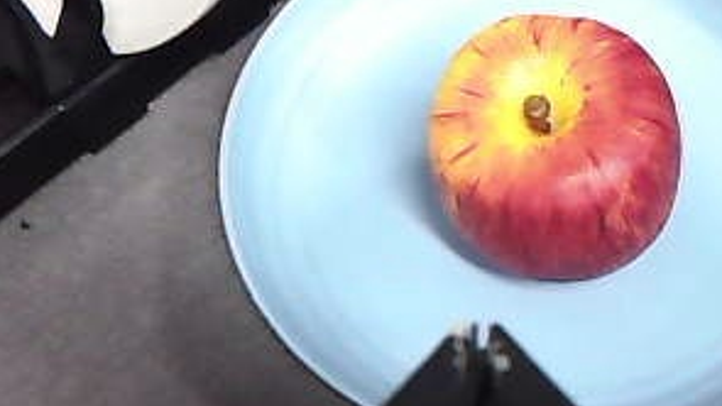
Let's figure out how wide the apple is. In centimetres, please. A rough figure will do. Reply in plain English.

A gripper closing on the apple needs an opening of about 7 cm.

Work out how far the blue plate is from the camera's viewpoint. In centimetres, please. A rough figure will do. Reply in plain English.

The blue plate sits 31 cm from the camera.

